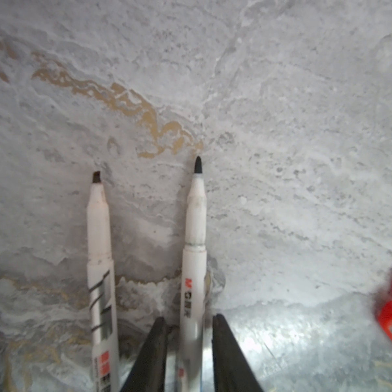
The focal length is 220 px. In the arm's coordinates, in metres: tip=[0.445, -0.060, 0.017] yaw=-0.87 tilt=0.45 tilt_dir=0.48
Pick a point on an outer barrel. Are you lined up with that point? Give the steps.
Outer barrel: at (196, 221)
Going straight down, the gripper lands at: (186, 329)
Error right in the picture ~ 0.004 m
Error up in the picture ~ 0.044 m
Picture right, in the arm's axes = (cos(yaw), sin(yaw)) = (cos(-0.87), sin(-0.87)) = (0.645, -0.764)
Picture up, in the arm's axes = (-sin(yaw), cos(yaw)) = (0.764, 0.645)
Move = error right * picture right + error up * picture up = 0.004 * (0.645, -0.764) + 0.044 * (0.764, 0.645) = (0.036, 0.025) m
New position = tip + move = (0.445, -0.060) + (0.036, 0.025) = (0.481, -0.035) m
Length of the move = sqrt(0.036**2 + 0.025**2) = 0.044 m
Lined up (within 0.02 m)? 0.044 >= 0.02, so no
